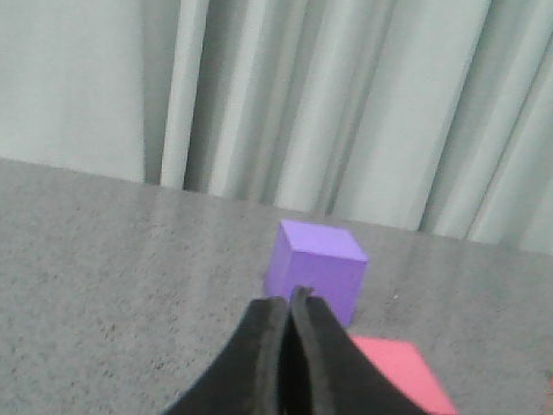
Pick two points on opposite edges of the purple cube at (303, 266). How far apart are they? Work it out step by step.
Actual span ≈ 7.6 cm
Edges: (271, 257), (361, 282)
Span in the image = sqrt((361 - 271)^2 + (282 - 257)^2) = 93 px
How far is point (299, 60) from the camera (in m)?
0.670
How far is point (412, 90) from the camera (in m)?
0.681
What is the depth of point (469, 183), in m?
0.723
